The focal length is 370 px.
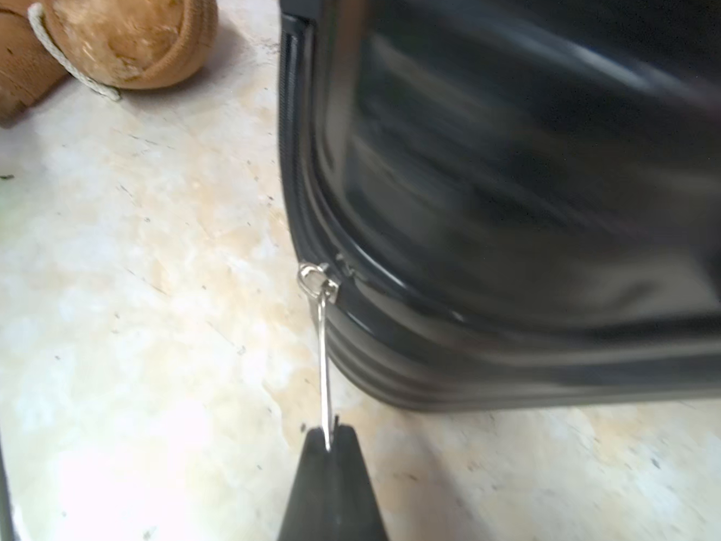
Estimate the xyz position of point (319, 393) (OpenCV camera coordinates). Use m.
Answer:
(-0.022, 0.058, 0.189)

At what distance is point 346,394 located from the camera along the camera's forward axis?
0.195 metres

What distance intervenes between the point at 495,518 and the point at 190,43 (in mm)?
320

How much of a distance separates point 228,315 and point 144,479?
0.081 meters

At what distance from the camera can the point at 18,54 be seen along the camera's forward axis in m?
0.225

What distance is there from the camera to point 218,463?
0.169 metres

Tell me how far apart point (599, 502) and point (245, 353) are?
187 millimetres

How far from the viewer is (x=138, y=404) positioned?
173 mm

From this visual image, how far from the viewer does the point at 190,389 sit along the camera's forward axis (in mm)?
181

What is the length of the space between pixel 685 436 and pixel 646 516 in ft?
0.173

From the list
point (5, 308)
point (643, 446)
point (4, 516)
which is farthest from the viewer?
point (643, 446)

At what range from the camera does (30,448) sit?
0.515ft

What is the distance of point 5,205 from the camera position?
0.210 m

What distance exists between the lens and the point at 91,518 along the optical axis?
150 mm

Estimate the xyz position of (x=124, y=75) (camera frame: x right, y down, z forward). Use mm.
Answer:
(-158, -121, 223)

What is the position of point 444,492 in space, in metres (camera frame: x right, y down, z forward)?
(0.038, 0.097, 0.182)

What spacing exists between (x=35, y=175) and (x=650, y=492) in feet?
1.303

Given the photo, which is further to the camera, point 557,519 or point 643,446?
point 643,446

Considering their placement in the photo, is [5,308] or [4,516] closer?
[4,516]

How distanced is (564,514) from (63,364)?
256 mm

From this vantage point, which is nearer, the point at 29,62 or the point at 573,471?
the point at 573,471

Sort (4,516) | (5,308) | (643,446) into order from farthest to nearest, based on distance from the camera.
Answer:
(643,446) > (5,308) > (4,516)

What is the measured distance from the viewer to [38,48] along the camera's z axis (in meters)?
0.233
